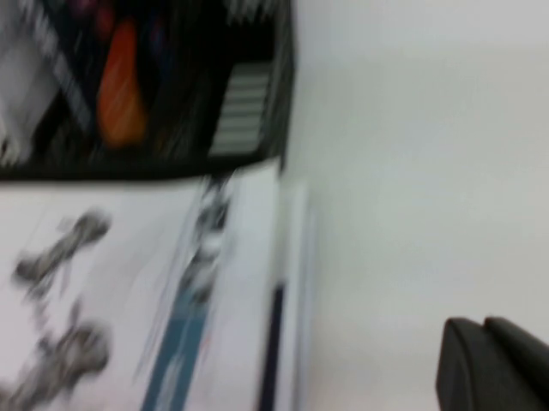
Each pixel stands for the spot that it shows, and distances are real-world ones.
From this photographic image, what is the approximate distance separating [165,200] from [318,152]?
0.188 m

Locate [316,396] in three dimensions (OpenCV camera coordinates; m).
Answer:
(0.027, 0.111, 0.321)

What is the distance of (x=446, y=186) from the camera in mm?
443

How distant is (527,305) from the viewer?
356mm

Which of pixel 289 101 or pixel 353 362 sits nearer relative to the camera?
pixel 353 362

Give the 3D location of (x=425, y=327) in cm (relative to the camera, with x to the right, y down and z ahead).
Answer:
(10.2, 7.4, 35.0)

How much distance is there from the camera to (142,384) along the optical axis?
253 mm

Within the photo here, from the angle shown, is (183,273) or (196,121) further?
(196,121)

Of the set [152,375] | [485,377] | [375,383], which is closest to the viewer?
[485,377]

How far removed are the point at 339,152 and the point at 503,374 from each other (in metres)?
0.406

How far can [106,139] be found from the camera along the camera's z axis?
0.434 m

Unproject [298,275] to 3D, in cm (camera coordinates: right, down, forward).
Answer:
(1.5, 3.5, 31.3)

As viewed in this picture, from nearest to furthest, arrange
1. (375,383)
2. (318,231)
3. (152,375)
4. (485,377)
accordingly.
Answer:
(485,377) → (152,375) → (375,383) → (318,231)

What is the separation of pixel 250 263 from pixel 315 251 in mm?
115

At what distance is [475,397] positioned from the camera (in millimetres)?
87

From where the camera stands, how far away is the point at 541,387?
0.088 meters

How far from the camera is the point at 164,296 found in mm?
291

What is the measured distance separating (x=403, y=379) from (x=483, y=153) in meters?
0.237

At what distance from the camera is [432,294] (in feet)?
1.207

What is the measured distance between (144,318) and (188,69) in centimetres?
27.4

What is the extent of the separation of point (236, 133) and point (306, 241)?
0.198 metres

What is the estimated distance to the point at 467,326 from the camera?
0.357 ft
